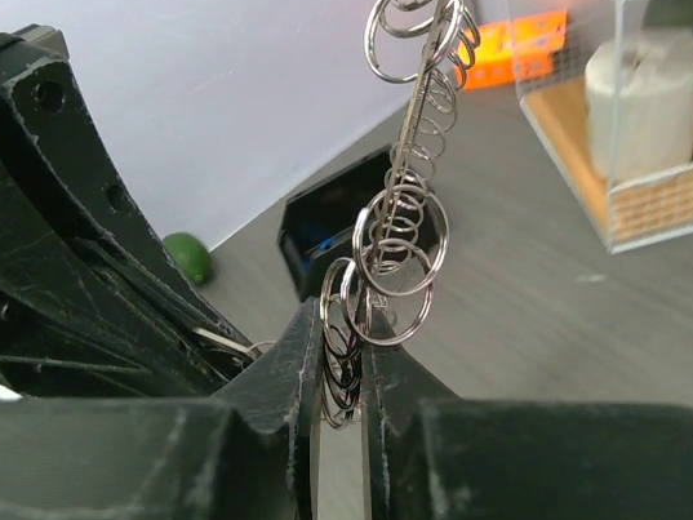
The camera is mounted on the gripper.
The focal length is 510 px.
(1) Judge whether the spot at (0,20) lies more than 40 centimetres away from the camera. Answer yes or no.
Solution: yes
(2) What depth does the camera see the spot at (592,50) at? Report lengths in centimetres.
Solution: 69.5 centimetres
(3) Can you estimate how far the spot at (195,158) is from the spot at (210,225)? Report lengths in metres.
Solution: 0.112 metres
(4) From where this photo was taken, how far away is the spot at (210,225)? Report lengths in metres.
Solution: 0.795 metres
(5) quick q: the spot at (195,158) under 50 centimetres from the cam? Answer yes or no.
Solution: no
